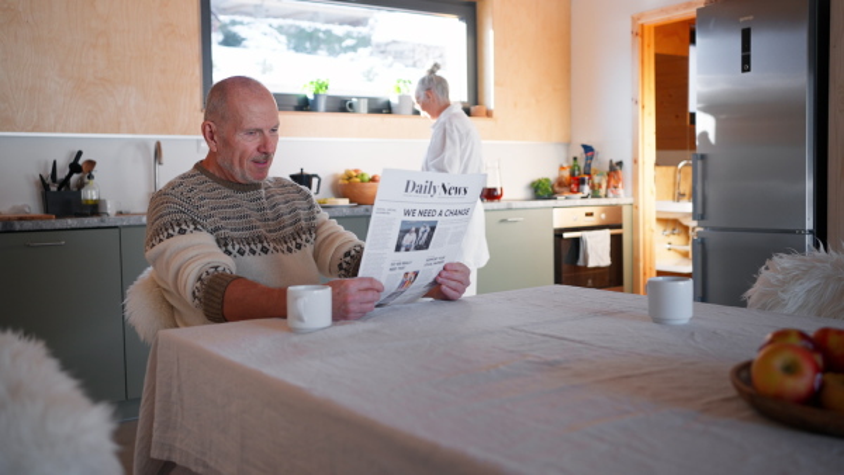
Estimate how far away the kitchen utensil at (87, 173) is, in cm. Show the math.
Endpoints: (90, 158), (79, 188)
Physical span ~ 14.7 cm
Apparent span = sqrt((90 - 79)**2 + (188 - 158)**2) = 32 px
Focal length ~ 780 px
Depth = focal length * physical span / apparent span = 780 * 14.7 / 32 = 358.3 cm
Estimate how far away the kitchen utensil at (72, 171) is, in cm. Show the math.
Endpoints: (82, 151), (60, 190)
Physical span ~ 20.6 cm
Apparent span = sqrt((82 - 60)**2 + (190 - 151)**2) = 45 px
Depth = focal length * physical span / apparent span = 780 * 20.6 / 45 = 357.1 cm
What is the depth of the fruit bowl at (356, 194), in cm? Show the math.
Endpoints: (338, 188), (377, 188)
Physical span ~ 21.2 cm
Apparent span = 377 - 338 = 39 px
Depth = focal length * physical span / apparent span = 780 * 21.2 / 39 = 424.0 cm
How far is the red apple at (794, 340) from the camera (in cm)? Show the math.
Endpoints: (759, 346), (824, 366)
Physical span ~ 7.8 cm
Apparent span = sqrt((824 - 759)**2 + (366 - 346)**2) = 68 px
Depth = focal length * physical span / apparent span = 780 * 7.8 / 68 = 89.5 cm
